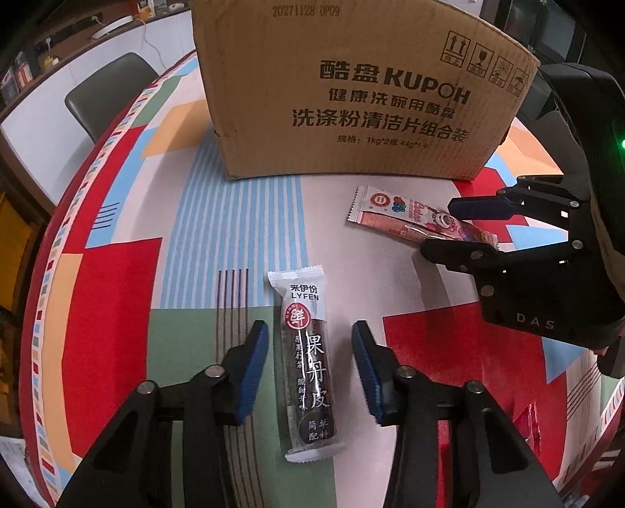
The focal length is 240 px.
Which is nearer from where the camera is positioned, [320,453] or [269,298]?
[320,453]

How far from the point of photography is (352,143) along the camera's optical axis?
0.151 meters

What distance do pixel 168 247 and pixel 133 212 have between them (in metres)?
0.064

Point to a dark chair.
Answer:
(105, 93)

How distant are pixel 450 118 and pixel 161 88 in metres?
0.463

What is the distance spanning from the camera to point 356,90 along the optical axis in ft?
0.366

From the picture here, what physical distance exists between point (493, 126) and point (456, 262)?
0.404ft

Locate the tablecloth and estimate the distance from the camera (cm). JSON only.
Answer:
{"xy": [234, 218], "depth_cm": 16.2}

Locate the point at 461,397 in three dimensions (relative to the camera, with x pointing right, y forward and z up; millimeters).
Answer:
(52, 61, -45)

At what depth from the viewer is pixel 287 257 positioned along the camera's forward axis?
15.0cm

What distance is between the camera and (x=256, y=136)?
138mm

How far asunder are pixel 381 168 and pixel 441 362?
0.148m

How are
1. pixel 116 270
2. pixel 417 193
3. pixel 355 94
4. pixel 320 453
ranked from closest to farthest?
pixel 320 453, pixel 355 94, pixel 116 270, pixel 417 193

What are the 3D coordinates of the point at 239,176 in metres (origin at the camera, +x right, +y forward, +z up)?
(-0.054, 0.171, 0.069)

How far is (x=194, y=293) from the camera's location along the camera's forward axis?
137 mm

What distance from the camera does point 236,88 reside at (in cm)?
10.4

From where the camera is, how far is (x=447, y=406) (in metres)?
0.060

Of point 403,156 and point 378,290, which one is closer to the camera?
point 378,290

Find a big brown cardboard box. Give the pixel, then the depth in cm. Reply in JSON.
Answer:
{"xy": [363, 90], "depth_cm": 11.2}

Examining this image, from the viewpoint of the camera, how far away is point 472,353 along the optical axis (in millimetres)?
123
